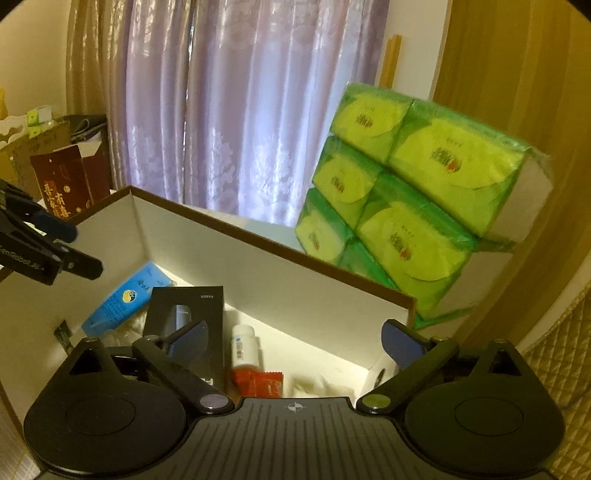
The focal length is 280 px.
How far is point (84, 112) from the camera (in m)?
1.22
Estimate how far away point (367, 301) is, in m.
0.22
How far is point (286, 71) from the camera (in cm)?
98.3
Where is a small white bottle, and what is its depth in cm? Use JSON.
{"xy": [245, 347], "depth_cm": 25.1}
